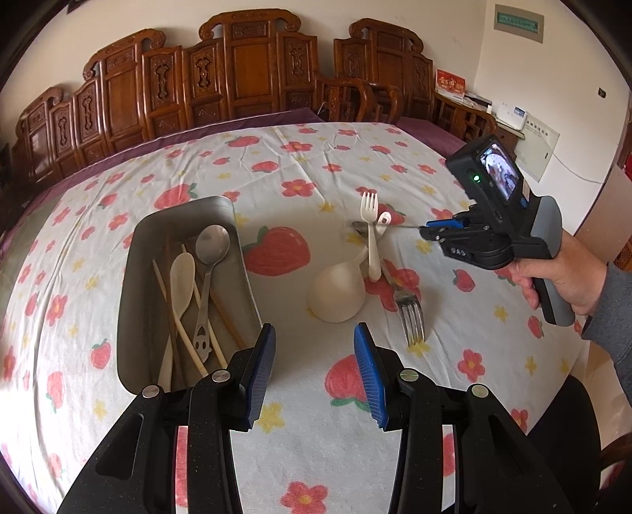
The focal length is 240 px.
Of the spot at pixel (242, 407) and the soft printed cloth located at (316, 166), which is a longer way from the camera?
The soft printed cloth located at (316, 166).

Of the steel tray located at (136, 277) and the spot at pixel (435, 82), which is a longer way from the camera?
The spot at pixel (435, 82).

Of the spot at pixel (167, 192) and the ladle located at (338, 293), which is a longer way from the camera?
The spot at pixel (167, 192).

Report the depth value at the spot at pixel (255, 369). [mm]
Approximately 85 millimeters.

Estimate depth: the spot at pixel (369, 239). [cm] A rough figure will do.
Approximately 29 centimeters.

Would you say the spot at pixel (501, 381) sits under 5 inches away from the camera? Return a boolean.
False

